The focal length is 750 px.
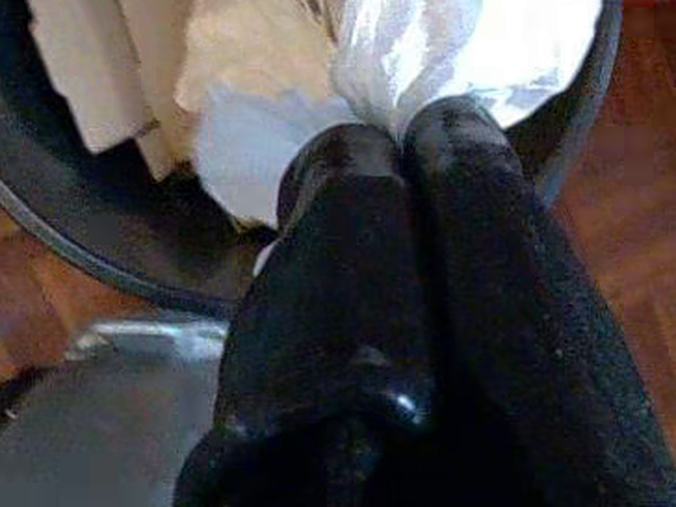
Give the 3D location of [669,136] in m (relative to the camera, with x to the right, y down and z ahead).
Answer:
(0.278, -0.098, 0.605)

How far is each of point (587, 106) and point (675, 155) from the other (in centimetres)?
34.8

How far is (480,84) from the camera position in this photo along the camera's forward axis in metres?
0.098

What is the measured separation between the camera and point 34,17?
35.7cm

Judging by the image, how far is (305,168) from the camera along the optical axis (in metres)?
0.078

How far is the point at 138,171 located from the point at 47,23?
8.6 cm

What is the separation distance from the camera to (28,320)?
58.9 cm

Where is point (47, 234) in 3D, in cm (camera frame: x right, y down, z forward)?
(-11.8, -0.8, 30.8)

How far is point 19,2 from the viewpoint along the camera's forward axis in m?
0.349

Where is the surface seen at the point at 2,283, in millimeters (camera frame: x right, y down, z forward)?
(-255, 22, 581)

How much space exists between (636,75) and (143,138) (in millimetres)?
403

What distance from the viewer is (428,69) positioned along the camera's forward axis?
0.096 meters

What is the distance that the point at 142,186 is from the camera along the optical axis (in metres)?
0.400

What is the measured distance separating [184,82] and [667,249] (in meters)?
0.434

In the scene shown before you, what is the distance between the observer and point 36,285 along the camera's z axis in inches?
23.00

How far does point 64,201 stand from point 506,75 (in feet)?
0.893

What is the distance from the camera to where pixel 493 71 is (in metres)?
0.100
